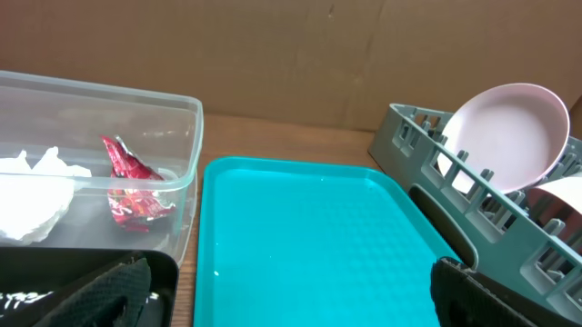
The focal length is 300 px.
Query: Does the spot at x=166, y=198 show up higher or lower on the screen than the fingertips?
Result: The spot at x=166, y=198 is higher in the picture.
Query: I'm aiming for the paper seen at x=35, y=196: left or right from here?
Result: The answer is left.
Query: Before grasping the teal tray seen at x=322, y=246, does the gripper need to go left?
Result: no
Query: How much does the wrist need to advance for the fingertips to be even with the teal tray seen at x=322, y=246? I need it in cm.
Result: Looks like 19.4 cm.
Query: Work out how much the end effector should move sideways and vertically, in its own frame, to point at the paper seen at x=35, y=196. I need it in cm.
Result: It's 18.4 cm to the left and 4.1 cm down.
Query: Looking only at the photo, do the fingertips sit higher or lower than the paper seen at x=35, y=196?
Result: In the photo, the fingertips appear lower than the paper seen at x=35, y=196.
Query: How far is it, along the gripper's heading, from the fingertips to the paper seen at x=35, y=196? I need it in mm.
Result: Still 107 mm.
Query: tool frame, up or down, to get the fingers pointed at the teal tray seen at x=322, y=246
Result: The gripper should go down.
